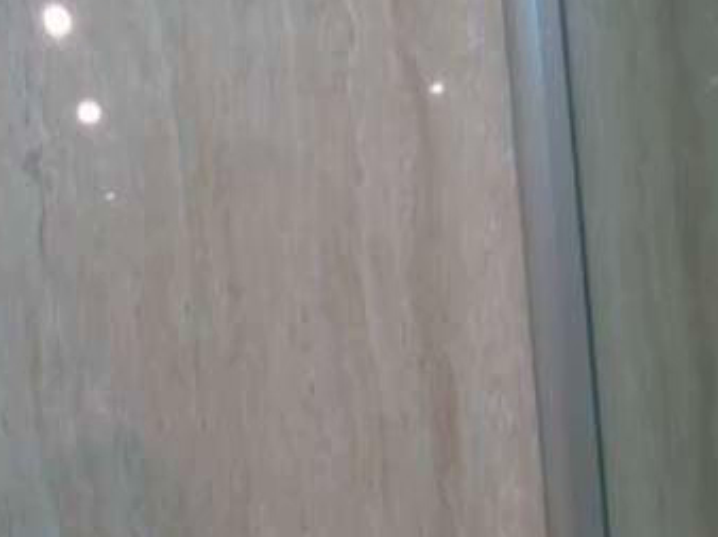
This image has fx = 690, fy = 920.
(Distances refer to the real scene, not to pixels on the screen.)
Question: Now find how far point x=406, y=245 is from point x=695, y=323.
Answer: 0.274 m or so.

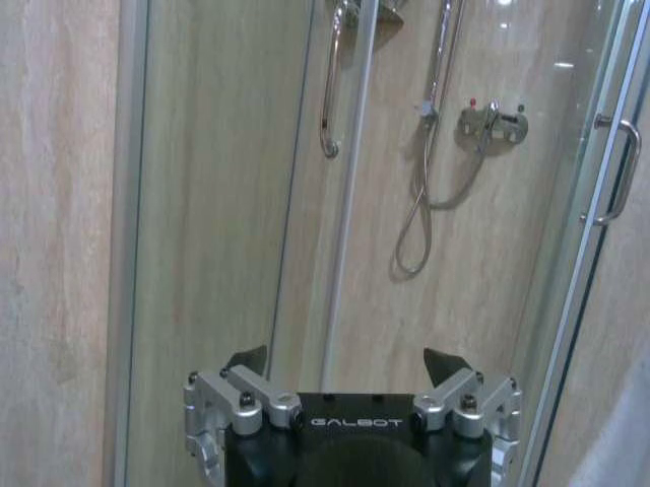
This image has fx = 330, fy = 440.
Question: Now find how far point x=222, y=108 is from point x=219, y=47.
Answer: 0.107 m or so.

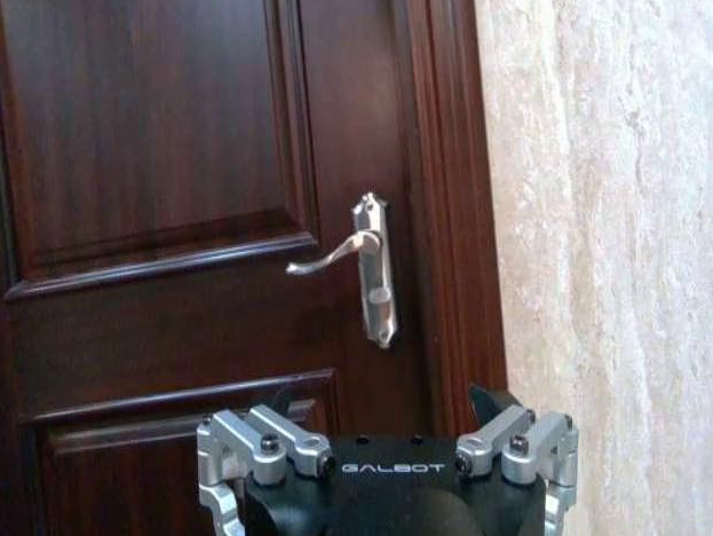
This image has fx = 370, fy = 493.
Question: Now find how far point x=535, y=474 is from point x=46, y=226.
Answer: 0.627 m or so.

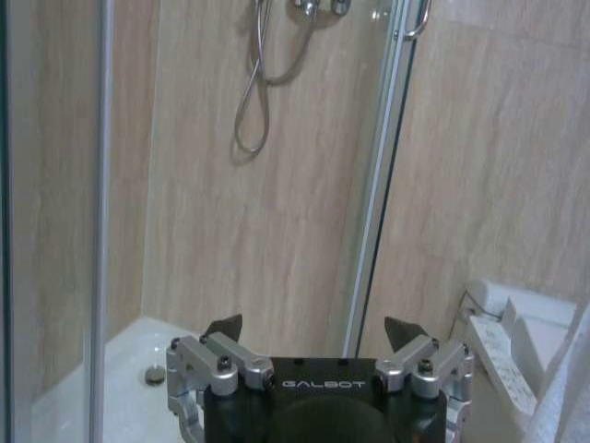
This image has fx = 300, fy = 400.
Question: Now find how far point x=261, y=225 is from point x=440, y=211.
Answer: 0.650 m or so.

